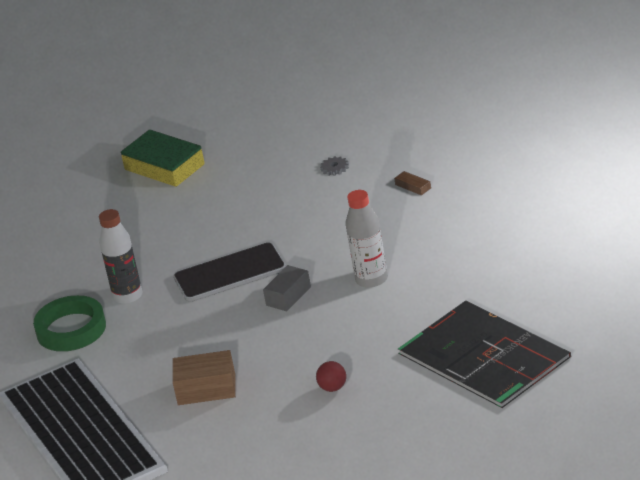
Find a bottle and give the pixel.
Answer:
(119, 258)

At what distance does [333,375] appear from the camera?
367.4 centimetres

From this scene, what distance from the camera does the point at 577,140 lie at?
412.2cm

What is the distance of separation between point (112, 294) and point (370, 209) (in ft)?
1.37

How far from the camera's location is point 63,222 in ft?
13.61

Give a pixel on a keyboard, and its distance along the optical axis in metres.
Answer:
(80, 427), 3.695 metres

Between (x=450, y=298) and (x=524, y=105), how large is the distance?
1.667 ft

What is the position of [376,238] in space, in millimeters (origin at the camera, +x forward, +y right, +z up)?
(3848, 82, 2)

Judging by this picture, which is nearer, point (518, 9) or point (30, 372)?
point (30, 372)

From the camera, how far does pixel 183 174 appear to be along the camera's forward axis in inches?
164.79

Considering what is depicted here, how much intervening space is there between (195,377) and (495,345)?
0.42 metres

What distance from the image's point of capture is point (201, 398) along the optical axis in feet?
12.21

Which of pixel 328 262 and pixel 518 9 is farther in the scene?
pixel 518 9

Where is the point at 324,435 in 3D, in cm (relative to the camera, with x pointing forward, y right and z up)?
(362.6, 0.6, -26.7)

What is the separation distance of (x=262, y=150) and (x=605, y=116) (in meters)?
0.55

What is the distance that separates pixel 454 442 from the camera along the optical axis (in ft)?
11.72

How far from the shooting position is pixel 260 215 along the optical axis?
13.397ft

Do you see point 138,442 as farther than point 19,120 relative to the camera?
No

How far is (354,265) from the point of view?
3.88m
